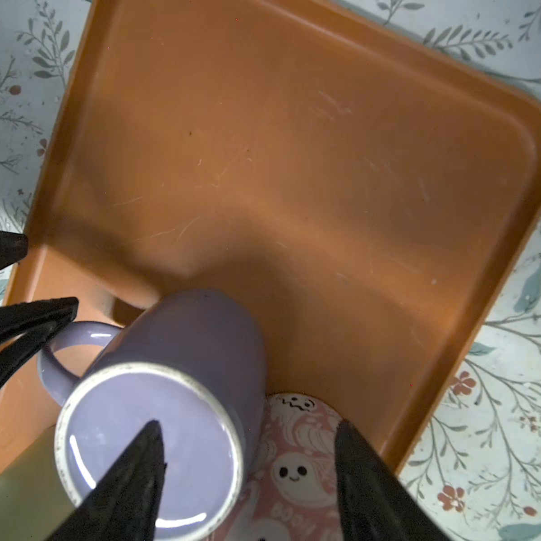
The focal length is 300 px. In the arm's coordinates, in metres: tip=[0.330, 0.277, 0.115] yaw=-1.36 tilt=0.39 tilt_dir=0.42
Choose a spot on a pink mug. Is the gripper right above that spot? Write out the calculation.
Pink mug: at (293, 467)
Going straight down, the gripper lands at: (255, 366)
Gap right in the image ≈ 0.018 m
Gap up in the image ≈ -0.037 m
Image right, in the arm's axes = (cos(yaw), sin(yaw)) = (cos(-1.36), sin(-1.36)) = (0.209, -0.978)
Image up, in the arm's axes = (-sin(yaw), cos(yaw)) = (0.978, 0.209)
Move = gap right × image right + gap up × image up = 0.018 × (0.209, -0.978) + (-0.037) × (0.978, 0.209) = (-0.032, -0.025) m
Goal = tip + move = (0.330, 0.277) + (-0.032, -0.025) = (0.298, 0.252) m
Distance to move = √((-0.032)² + (-0.025)²) = 0.041 m
Lined up (within 0.02 m)? 0.041 ≥ 0.02, so no
